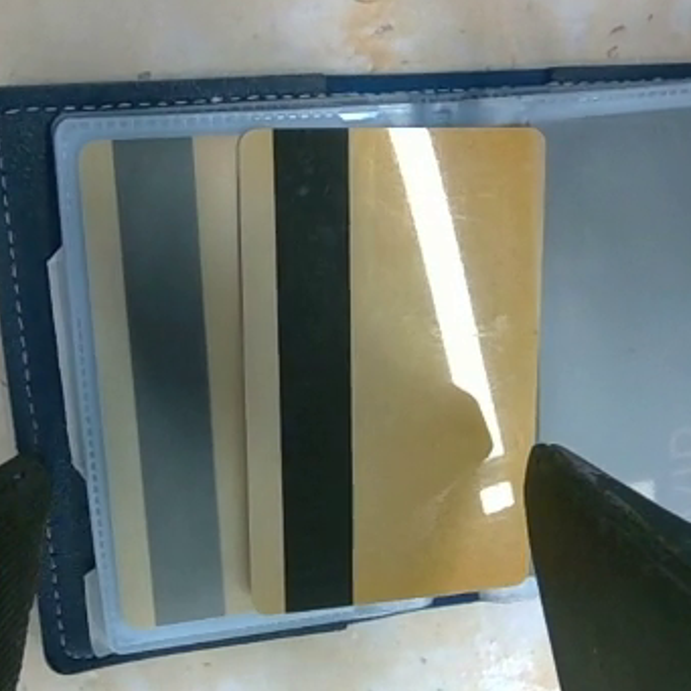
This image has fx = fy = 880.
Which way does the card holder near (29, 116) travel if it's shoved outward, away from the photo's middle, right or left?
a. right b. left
b
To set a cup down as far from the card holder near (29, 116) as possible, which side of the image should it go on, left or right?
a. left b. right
b
